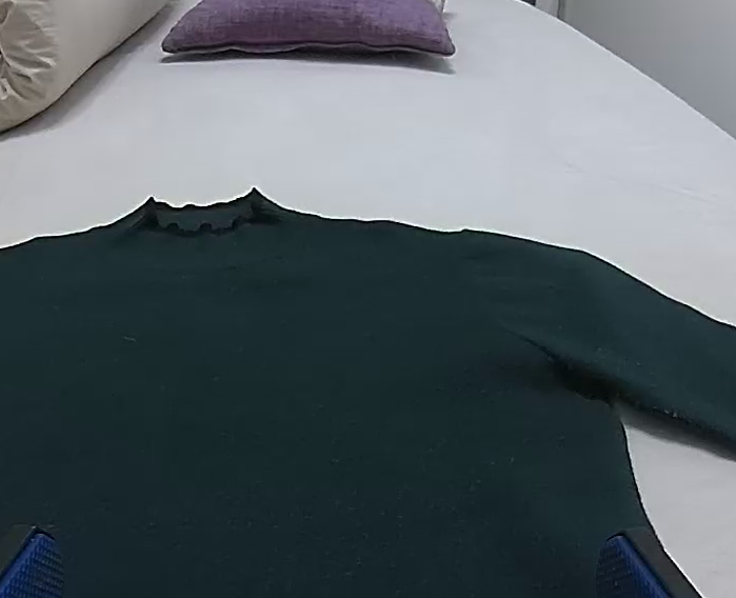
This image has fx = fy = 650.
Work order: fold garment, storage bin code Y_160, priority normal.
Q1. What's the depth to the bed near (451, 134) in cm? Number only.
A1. 76.5

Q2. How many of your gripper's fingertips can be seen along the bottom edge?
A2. Two fingertips

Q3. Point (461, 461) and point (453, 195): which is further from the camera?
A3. point (453, 195)

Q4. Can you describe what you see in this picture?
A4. A dark green long-sleeved top is spread out on a white-covered bed, with a purple cushion and a beige item behind it and blue-padded gripper fingertips at the bottom corners.

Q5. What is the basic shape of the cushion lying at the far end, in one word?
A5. Rectangular

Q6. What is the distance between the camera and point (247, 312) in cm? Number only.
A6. 47.2

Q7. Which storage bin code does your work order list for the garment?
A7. Y_160

